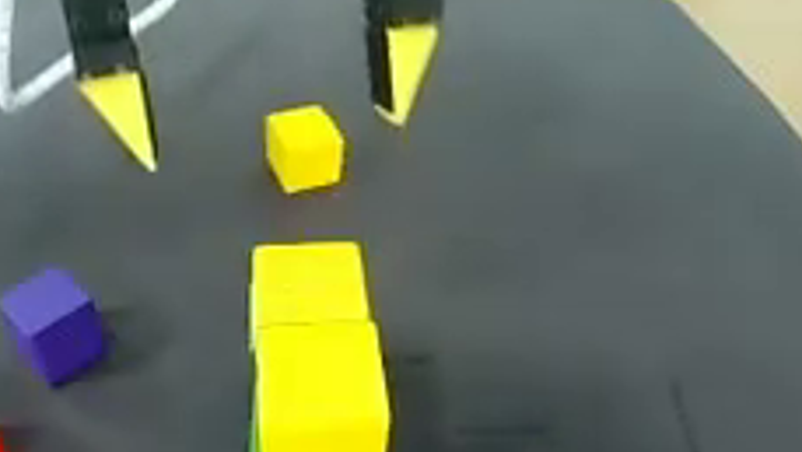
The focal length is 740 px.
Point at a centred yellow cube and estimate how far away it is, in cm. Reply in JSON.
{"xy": [320, 397], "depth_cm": 16.9}
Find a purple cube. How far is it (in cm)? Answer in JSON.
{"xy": [47, 310], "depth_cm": 27.7}
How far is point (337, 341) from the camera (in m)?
0.183
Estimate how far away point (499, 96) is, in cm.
45.2
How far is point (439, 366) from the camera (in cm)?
28.9
